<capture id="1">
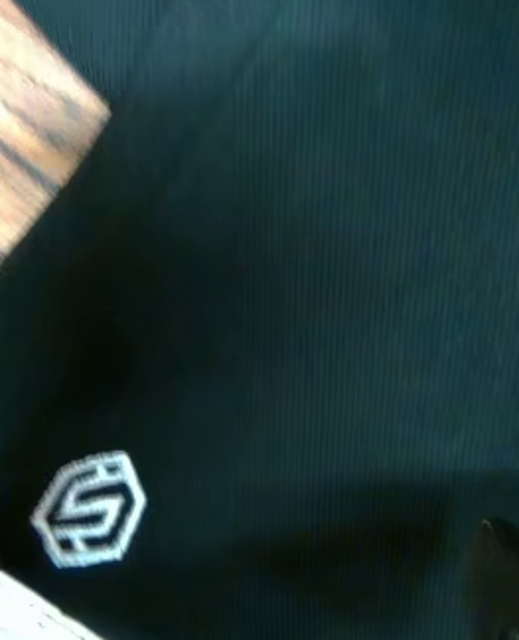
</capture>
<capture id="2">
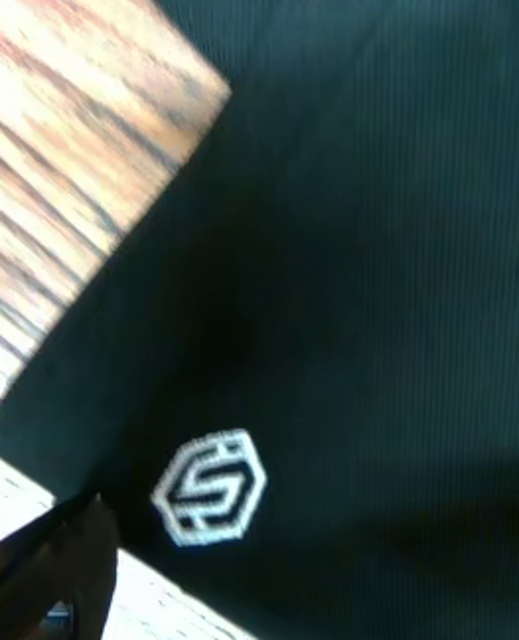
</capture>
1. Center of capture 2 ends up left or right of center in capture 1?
Left.
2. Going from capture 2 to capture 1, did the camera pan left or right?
Right.
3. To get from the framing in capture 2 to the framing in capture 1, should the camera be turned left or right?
Right.
